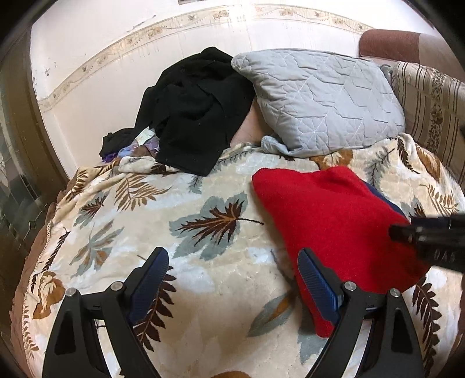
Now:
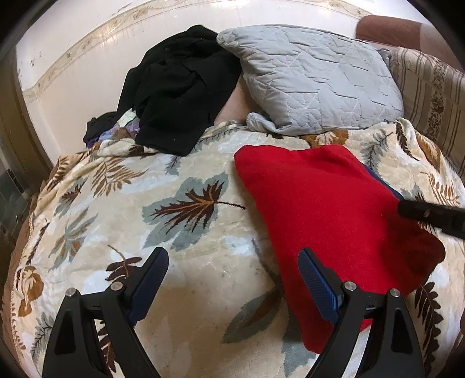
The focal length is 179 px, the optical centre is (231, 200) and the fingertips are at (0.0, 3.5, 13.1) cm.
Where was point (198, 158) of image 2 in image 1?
[218, 178]
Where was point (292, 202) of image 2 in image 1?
[306, 218]
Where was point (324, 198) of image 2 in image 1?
[331, 215]
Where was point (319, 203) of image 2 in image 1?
[327, 219]
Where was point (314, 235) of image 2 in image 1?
[322, 244]
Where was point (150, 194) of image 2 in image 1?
[175, 210]
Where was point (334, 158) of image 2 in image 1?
[339, 179]
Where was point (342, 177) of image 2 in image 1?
[346, 195]
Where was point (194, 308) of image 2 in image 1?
[222, 308]
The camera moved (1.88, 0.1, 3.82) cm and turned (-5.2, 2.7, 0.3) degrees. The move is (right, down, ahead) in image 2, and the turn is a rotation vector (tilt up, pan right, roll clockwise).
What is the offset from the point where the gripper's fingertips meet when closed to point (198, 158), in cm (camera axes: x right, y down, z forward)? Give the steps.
Match in image 1: (218, 178)
Lens distortion: too large to triangulate
Depth: about 34.9 cm
Right of the camera: about -6.8 cm
Down from the camera: about -8.6 cm
From the fingertips = (right, down, depth) - fingertips = (-6.8, -8.6, 34.9) - (0.0, 3.5, 13.1) = (-6.8, -12.1, 21.8) cm
Would closing now pinch that exact spot? no
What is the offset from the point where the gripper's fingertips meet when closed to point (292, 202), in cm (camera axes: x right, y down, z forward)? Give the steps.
Match in image 1: (306, 218)
Lens distortion: small
Without the rotation = (306, 218) rotated by (5.2, -2.7, -0.3) degrees = (296, 201)
Parallax in x = 296 - 292 = 4 px, too small to triangulate
Depth: about 15.2 cm
Right of the camera: about 5.4 cm
Down from the camera: about 0.2 cm
From the fingertips = (right, down, depth) - fingertips = (5.4, 0.2, 15.2) - (0.0, 3.5, 13.1) = (5.4, -3.3, 2.1) cm
Would closing now pinch that exact spot? no
